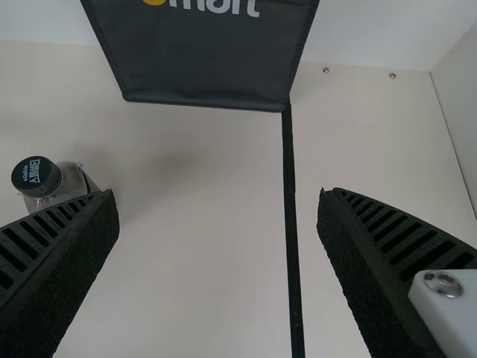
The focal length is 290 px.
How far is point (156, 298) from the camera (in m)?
0.389
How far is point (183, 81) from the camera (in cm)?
48.7
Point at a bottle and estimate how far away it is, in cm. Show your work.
Position in the image: (47, 184)
Edges: (18, 189), (81, 168)
Size in the image = sqrt((81 - 18)**2 + (189 - 168)**2) = 66 px
True size ~ 7.1 cm
Distance from the camera = focal length * true size / size in the image = 290 * 7.1 / 66 = 31.2 cm
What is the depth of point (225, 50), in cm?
42.4
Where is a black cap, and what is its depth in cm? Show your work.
Position in the image: (35, 175)
Edges: (21, 162), (51, 192)
Size in the image = sqrt((51 - 21)**2 + (192 - 162)**2) = 42 px
True size ~ 4.1 cm
Distance from the camera = focal length * true size / size in the image = 290 * 4.1 / 42 = 28.3 cm
